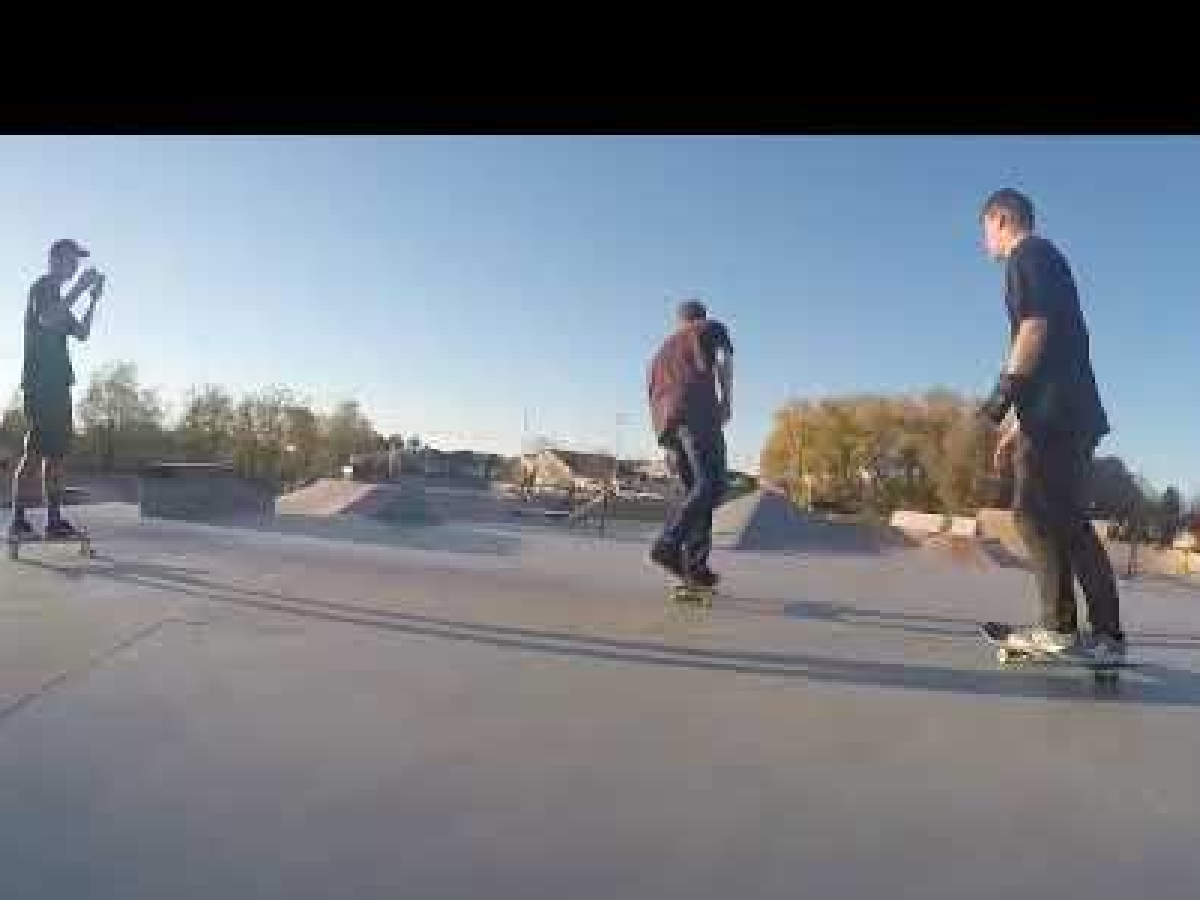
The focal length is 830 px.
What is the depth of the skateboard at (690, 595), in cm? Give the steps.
Opposite edges: (668, 592), (714, 598)
True span ≈ 21.6 cm
Span in pixels = √((714 − 668)² + (598 − 592)²) = 46 px
Distance = focal length × true span / span in pixels = 830 × 21.6 / 46 = 389.7 cm
